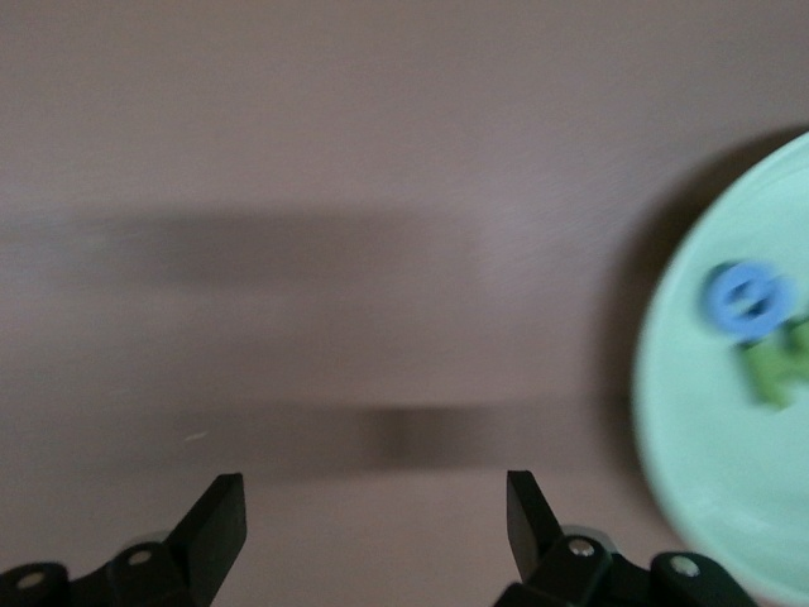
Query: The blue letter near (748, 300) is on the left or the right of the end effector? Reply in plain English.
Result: Aligning the TCP with the blue letter near (748, 300) requires a shift to the right.
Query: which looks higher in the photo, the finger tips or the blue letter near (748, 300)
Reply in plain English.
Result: The blue letter near (748, 300) is higher in the photo.
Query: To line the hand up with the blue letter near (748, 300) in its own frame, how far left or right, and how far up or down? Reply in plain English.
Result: The in-plane displacement from the gripper axis to the blue letter near (748, 300) amounts to 146 mm to the right and 58 mm up.
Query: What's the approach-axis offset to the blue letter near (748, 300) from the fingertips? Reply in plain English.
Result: Along where the gripper points, the separation between its tips and the blue letter near (748, 300) is 33 mm.
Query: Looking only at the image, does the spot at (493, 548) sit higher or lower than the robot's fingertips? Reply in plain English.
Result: The spot at (493, 548) is lower in the image.
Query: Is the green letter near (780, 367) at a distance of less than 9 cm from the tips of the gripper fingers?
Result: No
